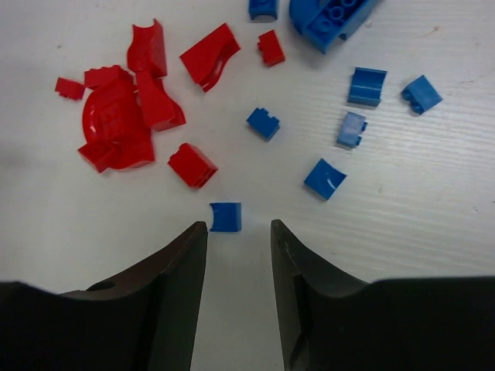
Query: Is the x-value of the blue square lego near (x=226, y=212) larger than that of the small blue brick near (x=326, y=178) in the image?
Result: no
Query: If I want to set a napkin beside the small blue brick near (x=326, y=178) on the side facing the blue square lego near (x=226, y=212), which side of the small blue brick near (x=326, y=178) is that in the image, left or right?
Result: left
